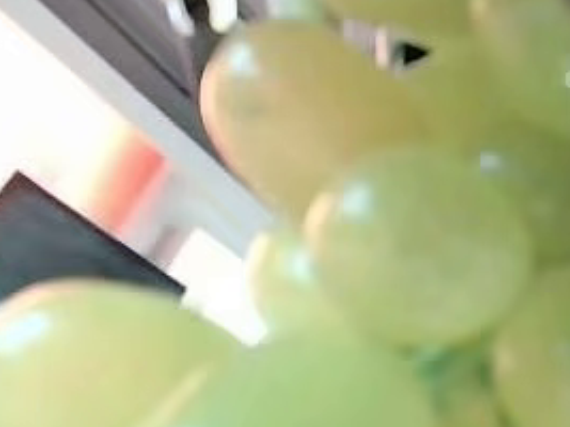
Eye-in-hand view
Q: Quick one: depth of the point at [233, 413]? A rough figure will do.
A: about 6 centimeters
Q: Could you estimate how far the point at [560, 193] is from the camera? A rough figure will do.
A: about 6 centimeters
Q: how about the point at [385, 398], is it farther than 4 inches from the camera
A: no
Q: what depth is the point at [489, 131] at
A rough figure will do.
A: about 6 centimeters
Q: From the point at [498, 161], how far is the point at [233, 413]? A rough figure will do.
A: about 3 centimeters
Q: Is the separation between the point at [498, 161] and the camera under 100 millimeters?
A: yes
